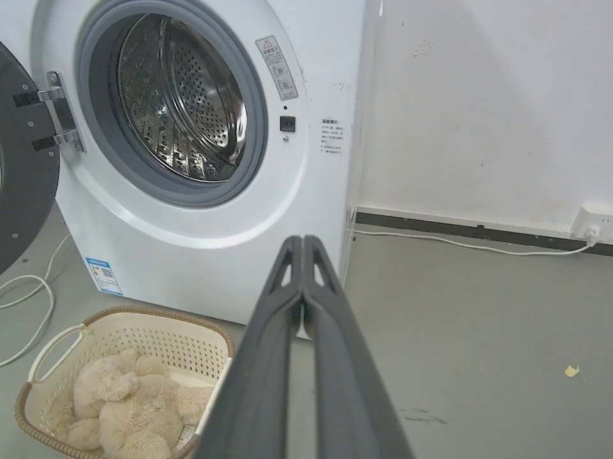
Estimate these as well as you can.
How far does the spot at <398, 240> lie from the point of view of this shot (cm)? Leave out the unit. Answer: 104.7
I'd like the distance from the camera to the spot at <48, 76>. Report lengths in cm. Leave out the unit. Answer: 50.2
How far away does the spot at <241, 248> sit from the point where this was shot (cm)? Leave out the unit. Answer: 57.9
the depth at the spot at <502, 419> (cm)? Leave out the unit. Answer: 57.8
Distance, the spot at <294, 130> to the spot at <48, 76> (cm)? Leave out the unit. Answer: 44.3
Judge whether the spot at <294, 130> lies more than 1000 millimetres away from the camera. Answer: No
